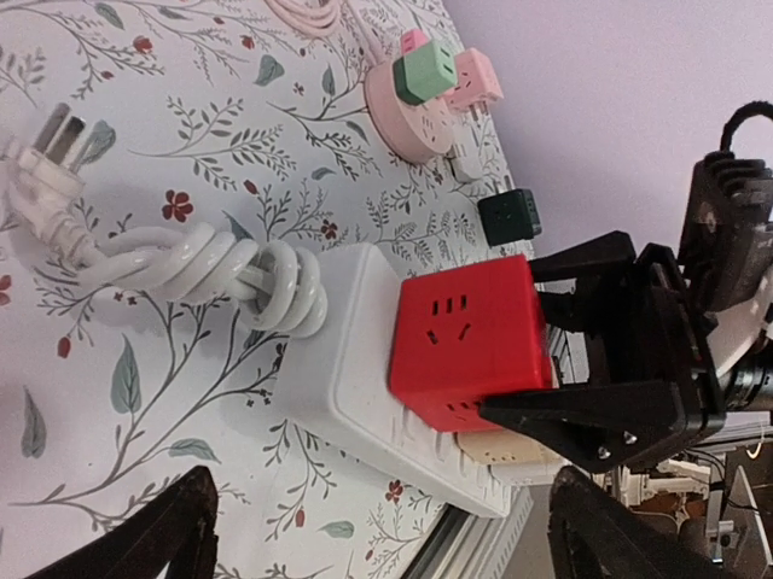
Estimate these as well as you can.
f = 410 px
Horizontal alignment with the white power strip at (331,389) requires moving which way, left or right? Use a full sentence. To bring the tool in line with the white power strip at (331,389), nudge it left.
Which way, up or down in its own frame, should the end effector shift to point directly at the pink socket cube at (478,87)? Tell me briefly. You'd move up.
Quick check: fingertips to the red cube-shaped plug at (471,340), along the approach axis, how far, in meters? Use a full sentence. Only counting the approach direction, the red cube-shaped plug at (471,340) is forward of the fingertip plane by 0.069 meters.
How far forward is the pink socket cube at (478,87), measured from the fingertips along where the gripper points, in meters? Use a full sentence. The remaining forward travel before the fingers are even with the pink socket cube at (478,87) is 0.415 meters.
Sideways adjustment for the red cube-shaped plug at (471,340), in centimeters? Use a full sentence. The side offset from the fingertips to the red cube-shaped plug at (471,340) works out to 3.3 centimeters to the right.
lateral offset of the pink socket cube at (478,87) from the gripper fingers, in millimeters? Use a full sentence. In the left-right direction, the pink socket cube at (478,87) is displaced from the claw by 107 millimeters to the right.
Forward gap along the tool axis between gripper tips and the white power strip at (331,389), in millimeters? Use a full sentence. The remaining forward travel before the fingers are even with the white power strip at (331,389) is 43 millimeters.
